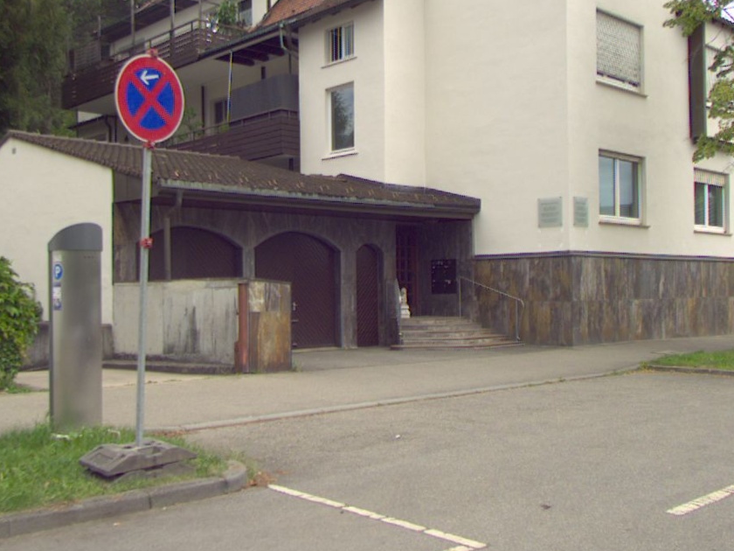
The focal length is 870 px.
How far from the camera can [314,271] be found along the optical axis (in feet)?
63.2

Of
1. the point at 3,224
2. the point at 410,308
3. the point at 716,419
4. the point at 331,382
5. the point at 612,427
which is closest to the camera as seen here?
the point at 612,427

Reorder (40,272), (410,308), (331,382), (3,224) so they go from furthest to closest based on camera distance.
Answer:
(410,308), (3,224), (40,272), (331,382)

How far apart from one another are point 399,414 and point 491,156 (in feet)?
38.5

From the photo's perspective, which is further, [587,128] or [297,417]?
[587,128]

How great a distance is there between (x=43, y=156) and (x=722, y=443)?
13802 mm

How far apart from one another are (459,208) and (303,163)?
188 inches

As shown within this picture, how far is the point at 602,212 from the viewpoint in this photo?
20133 millimetres

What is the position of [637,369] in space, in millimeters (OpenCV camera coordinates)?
(4760, 1610, 15977)

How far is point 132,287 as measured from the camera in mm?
14954

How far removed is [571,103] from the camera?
19.2 metres

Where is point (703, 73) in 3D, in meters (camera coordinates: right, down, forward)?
(8.61, -5.00, 23.48)

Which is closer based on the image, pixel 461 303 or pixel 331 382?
pixel 331 382

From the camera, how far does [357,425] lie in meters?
9.10

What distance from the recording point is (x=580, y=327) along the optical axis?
1909cm

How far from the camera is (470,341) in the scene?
62.4ft

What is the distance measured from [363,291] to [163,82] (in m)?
14.5

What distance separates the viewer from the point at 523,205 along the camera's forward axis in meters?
20.1

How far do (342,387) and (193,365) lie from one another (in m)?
2.63

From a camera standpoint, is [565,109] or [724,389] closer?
[724,389]

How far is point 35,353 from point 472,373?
8945 mm

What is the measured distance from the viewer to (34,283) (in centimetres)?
1753

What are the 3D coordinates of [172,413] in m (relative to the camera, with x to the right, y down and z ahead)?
(-2.12, 1.44, 9.26)
